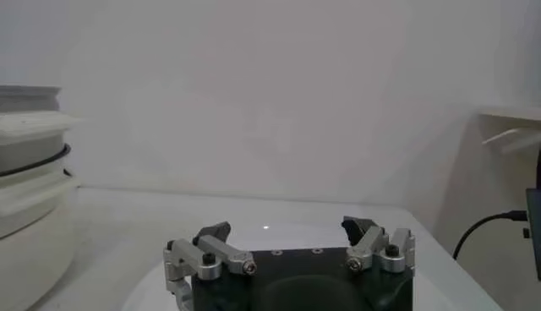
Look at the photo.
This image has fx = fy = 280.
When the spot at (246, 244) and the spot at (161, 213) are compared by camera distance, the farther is the spot at (161, 213).
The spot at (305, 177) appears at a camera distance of 599 mm.
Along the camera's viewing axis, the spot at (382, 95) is 542 mm out.
